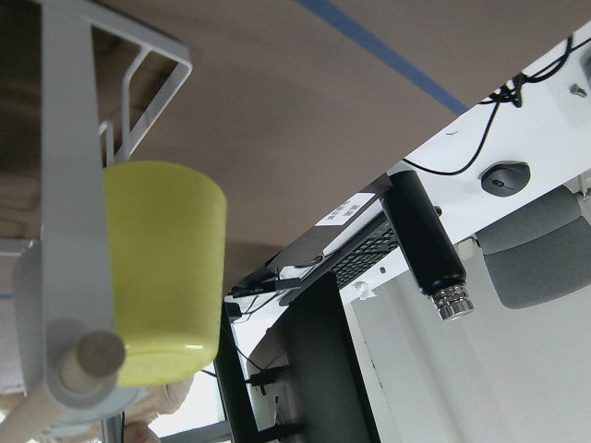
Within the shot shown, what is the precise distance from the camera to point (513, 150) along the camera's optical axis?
71.4 cm

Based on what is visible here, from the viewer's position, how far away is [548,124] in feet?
2.19

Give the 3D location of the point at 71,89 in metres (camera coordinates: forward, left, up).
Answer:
(0.171, 0.090, 0.052)

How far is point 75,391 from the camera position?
0.12 meters

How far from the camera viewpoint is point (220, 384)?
0.70 meters

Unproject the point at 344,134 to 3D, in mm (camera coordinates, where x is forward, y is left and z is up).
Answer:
(352, -40, 71)

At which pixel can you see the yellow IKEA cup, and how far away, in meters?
[166,269], 0.169 meters

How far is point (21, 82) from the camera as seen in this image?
0.22m

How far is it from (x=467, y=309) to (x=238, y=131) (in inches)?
16.88

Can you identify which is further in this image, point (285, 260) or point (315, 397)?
point (285, 260)

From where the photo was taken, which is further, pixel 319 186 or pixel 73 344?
pixel 319 186

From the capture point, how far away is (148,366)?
6.73 inches

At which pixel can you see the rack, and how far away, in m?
(72, 166), 0.152 m

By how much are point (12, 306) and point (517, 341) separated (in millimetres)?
2287

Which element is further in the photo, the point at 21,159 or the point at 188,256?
the point at 21,159

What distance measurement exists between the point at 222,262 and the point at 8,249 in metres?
0.24

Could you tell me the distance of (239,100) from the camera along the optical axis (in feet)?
0.93

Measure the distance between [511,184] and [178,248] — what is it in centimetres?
72.7

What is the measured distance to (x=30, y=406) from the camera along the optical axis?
0.14 m
